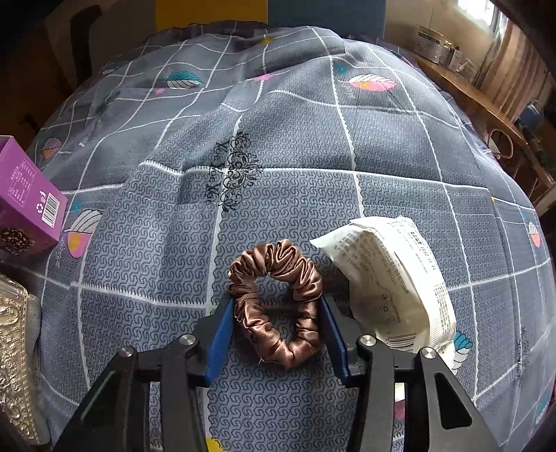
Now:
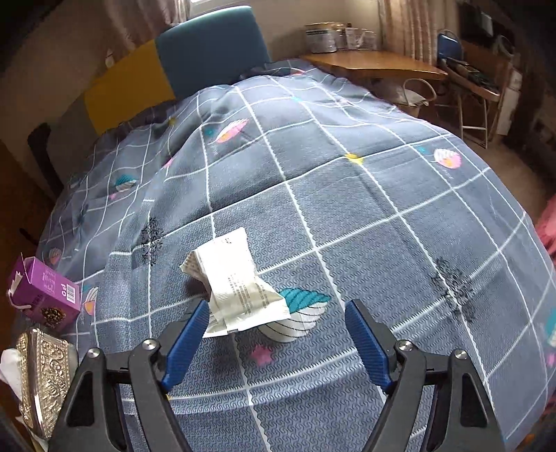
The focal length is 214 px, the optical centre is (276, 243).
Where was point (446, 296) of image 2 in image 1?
[518, 361]
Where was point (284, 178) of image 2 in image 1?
[441, 178]
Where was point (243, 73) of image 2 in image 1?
[353, 35]
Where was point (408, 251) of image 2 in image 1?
[513, 313]
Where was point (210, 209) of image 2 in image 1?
[353, 165]
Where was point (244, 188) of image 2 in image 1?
[400, 162]
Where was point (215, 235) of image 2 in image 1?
[364, 210]
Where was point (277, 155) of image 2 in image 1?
[433, 145]
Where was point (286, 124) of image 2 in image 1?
[436, 116]
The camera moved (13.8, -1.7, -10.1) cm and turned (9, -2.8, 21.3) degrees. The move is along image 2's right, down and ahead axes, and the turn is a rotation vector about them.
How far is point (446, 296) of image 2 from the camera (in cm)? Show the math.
In image 1: (518, 361)
Lens distortion: too large to triangulate
Depth by eye ≈ 15.3 cm
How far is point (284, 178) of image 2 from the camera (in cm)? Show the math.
In image 1: (441, 178)
Lens distortion: too large to triangulate
Depth by eye ≈ 27.2 cm
